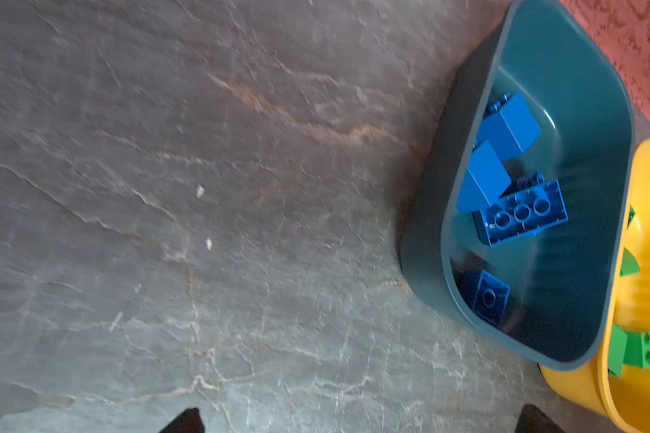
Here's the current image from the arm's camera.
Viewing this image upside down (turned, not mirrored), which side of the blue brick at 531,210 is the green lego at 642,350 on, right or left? left
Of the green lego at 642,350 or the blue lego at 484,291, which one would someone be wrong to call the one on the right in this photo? the blue lego
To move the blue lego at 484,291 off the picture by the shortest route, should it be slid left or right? right
